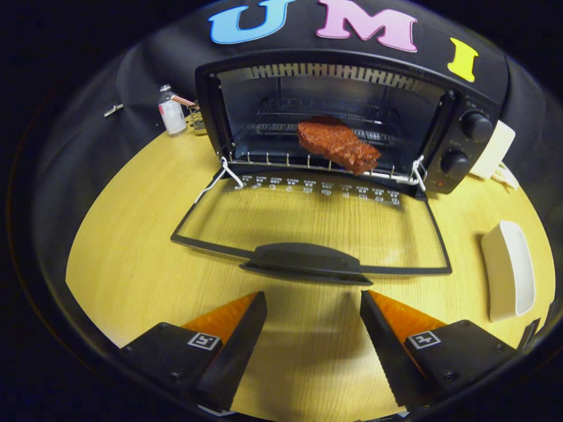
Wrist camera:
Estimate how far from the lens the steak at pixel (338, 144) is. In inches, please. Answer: approx. 6.2 inches
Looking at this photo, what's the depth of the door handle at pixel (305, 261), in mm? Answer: approx. 144 millimetres
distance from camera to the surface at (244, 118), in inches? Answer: approx. 9.4 inches
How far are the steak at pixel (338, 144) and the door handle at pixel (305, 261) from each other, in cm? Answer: approx. 11.8 centimetres
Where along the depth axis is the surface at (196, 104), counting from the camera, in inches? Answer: approx. 13.3 inches
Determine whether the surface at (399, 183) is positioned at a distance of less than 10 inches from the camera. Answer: yes
